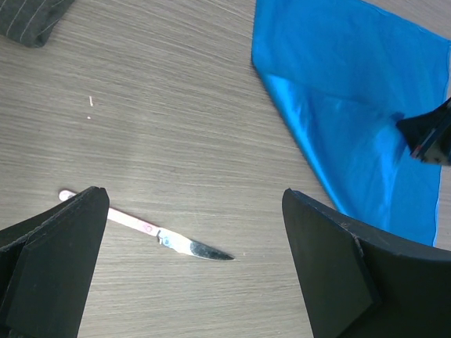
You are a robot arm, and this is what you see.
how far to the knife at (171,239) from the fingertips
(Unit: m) 0.237
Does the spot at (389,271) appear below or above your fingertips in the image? below
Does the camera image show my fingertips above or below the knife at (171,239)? above
